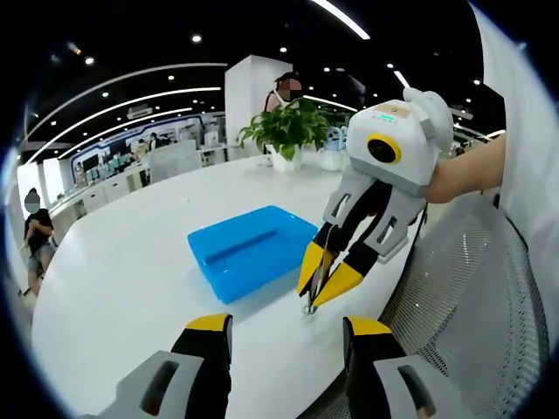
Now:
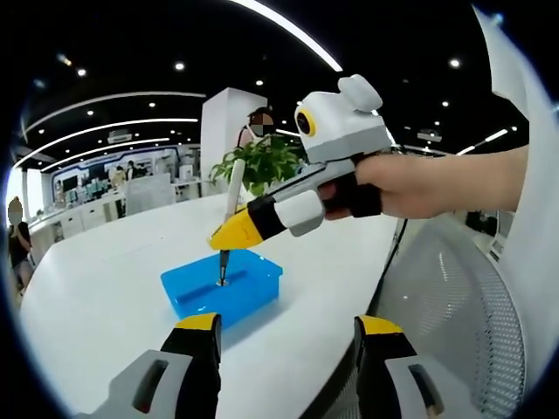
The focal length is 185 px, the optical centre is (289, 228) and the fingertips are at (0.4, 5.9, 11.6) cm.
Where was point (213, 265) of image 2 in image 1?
[242, 225]
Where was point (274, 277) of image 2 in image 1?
[306, 235]
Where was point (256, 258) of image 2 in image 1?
[287, 217]
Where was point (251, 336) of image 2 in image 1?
[279, 300]
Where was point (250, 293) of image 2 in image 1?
[280, 253]
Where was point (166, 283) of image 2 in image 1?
[193, 244]
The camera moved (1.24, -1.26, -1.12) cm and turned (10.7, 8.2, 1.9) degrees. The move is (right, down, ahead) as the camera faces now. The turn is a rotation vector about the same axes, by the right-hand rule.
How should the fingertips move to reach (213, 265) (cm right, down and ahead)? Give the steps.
Match in image 1: (242, 225)
Lens distortion: small
Corrected for the turn = (242, 225) rotated by (-10.7, -8.2, -1.9) degrees = (212, 263)
Shift in y = 263 − 265 = -2 px, too small to triangulate
Depth ≈ 31.0 cm
Right of the camera ≈ -13.8 cm
Down from the camera ≈ 6.9 cm
From the fingertips = (right, down, depth) − fingertips = (-13.8, 6.9, 31.0) − (0.4, 5.9, 11.6) = (-14.2, 1.0, 19.4) cm
If I closed now, would that point be between the fingertips? no
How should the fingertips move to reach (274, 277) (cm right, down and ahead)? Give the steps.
Match in image 1: (306, 235)
Lens distortion: small
Corrected for the turn = (306, 235) rotated by (-10.7, -8.2, -1.9) degrees = (280, 270)
Shift in y = 270 − 277 = -7 px, too small to triangulate
Depth ≈ 27.2 cm
Right of the camera ≈ -2.3 cm
Down from the camera ≈ 7.4 cm
From the fingertips = (right, down, depth) − fingertips = (-2.3, 7.4, 27.2) − (0.4, 5.9, 11.6) = (-2.7, 1.5, 15.6) cm
If I closed now, would that point be between the fingertips? no
